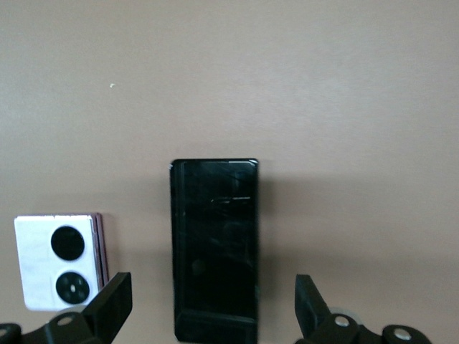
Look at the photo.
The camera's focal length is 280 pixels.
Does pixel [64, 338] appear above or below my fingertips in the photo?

Pixel [64, 338] appears below the fingertips in the photo.

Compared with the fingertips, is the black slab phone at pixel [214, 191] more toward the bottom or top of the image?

The black slab phone at pixel [214, 191] is nearer the top of the image than the fingertips.

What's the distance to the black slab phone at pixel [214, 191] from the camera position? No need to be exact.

Close to 0.22 m.

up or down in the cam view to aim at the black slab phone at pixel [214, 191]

Camera frame says up.

